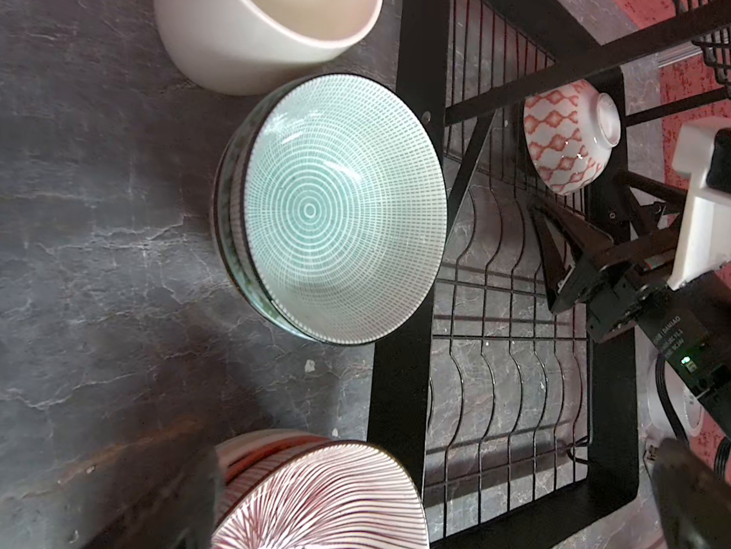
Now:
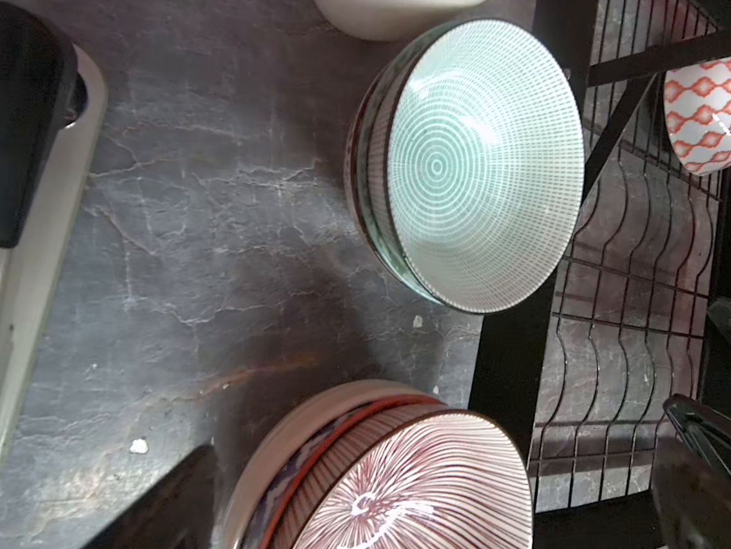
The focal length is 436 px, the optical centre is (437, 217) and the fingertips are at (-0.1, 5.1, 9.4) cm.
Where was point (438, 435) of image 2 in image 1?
[329, 473]
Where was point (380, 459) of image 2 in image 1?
[270, 511]
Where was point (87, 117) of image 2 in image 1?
out of view
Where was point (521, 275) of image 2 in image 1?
[398, 302]
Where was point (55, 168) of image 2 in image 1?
out of view
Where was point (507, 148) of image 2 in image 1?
[377, 187]
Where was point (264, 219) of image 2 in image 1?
[128, 282]
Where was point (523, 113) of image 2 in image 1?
[387, 154]
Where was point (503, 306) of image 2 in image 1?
[379, 335]
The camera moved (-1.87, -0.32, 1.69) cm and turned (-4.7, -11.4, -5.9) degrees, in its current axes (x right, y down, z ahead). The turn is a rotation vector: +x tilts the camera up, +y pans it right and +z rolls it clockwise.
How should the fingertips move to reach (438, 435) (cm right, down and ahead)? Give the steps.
Match in image 1: (329, 473)
Lens distortion: small
Corrected for the turn = (329, 473) rotated by (4.7, 11.4, 5.9) degrees = (398, 413)
Parallax in x = 398 - 438 = -40 px
Pixels from centre = 398 - 437 = -39 px
Depth = (focal length * move right - pixels from centre * move ahead) / parallax = (436 * (-1.87) - (-39) * 1.69) / (-40) = (-815.32 - (-65.91)) / (-40) = -749.41 / (-40) = 18.7 cm
Right of the camera ≈ 0.0 cm
Down from the camera ≈ 8.7 cm
Offset = (right, down, depth) - fingertips = (0.0, 8.7, 18.7) - (-0.1, 5.1, 9.4) = (0.1, 3.6, 9.3) cm
Between the fingers? no
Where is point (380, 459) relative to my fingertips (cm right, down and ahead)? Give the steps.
Match in image 1: (270, 511)
Lens distortion: small
Corrected for the turn = (270, 511) rotated by (4.7, 11.4, 5.9) degrees = (345, 435)
Parallax in x = 345 - 380 = -35 px
Pixels from centre = 345 - 437 = -92 px
Depth = (focal length * move right - pixels from centre * move ahead) / parallax = (436 * (-1.87) - (-92) * 1.69) / (-35) = (-815.32 - (-155.48)) / (-35) = -659.84 / (-35) = 18.9 cm
Right of the camera ≈ -2.5 cm
Down from the camera ≈ 9.8 cm
Offset = (right, down, depth) - fingertips = (-2.5, 9.8, 18.9) - (-0.1, 5.1, 9.4) = (-2.4, 4.7, 9.5) cm
Between the fingers? no
